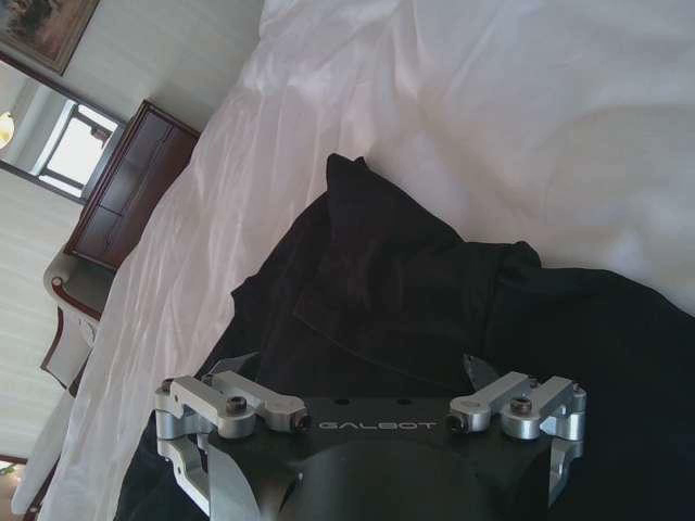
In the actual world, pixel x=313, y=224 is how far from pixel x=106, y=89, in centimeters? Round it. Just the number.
327
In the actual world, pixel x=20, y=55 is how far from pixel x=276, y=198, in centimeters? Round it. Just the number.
324
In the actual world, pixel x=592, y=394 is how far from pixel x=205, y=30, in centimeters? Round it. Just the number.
355
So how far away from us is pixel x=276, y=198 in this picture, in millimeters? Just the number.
534
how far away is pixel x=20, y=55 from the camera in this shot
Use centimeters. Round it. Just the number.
274
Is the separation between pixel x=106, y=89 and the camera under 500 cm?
Yes
